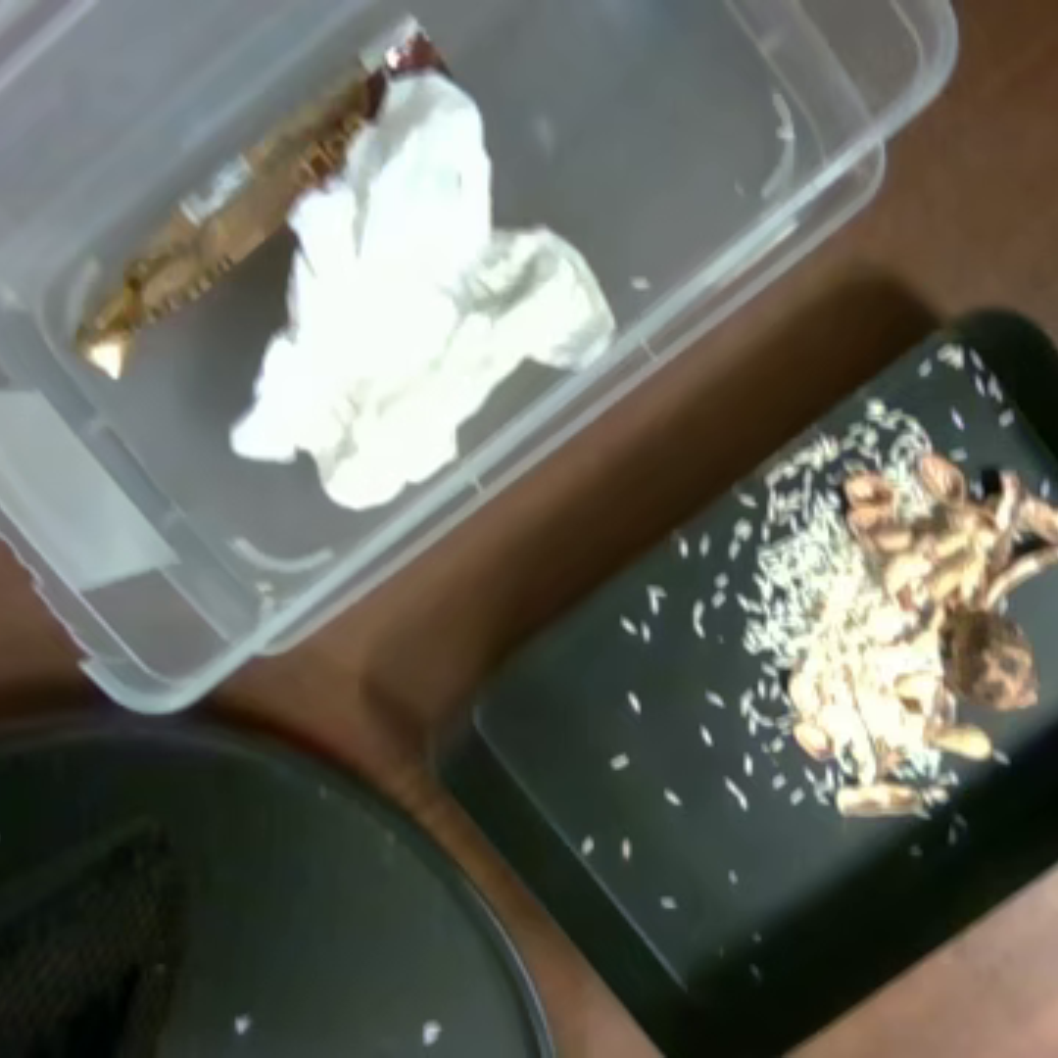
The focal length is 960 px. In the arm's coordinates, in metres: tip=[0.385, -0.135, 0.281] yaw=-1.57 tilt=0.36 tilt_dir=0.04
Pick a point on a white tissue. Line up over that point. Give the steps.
White tissue: at (436, 298)
Where the gripper would land: (647, 564)
Error right in the image ≈ -0.074 m
Error up in the image ≈ 0.097 m
Image right, in the arm's axes = (cos(yaw), sin(yaw)) = (cos(-1.57), sin(-1.57)) = (0.001, -1.000)
Image up, in the arm's axes = (-sin(yaw), cos(yaw)) = (1.000, 0.001)
Move = error right × image right + error up × image up = -0.074 × (0.001, -1.000) + 0.097 × (1.000, 0.001) = (0.097, 0.074) m
New position = tip + move = (0.385, -0.135) + (0.097, 0.074) = (0.482, -0.061) m
Distance to move = √(0.097² + 0.074²) = 0.122 m
Already lined up (within 0.02 m)? 0.122 ≥ 0.02, so no
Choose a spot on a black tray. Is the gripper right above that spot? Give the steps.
Black tray: at (821, 897)
Where the gripper would land: (647, 564)
Error right in the image ≈ 0.072 m
Error up in the image ≈ -0.137 m
Image right, in the arm's axes = (cos(yaw), sin(yaw)) = (cos(-1.57), sin(-1.57)) = (0.001, -1.000)
Image up, in the arm's axes = (-sin(yaw), cos(yaw)) = (1.000, 0.001)
Move = error right × image right + error up × image up = 0.072 × (0.001, -1.000) + (-0.137) × (1.000, 0.001) = (-0.137, -0.072) m
New position = tip + move = (0.385, -0.135) + (-0.137, -0.072) = (0.248, -0.207) m
Distance to move = √((-0.137)² + (-0.072)²) = 0.155 m
Lined up (within 0.02 m)? 0.155 ≥ 0.02, so no
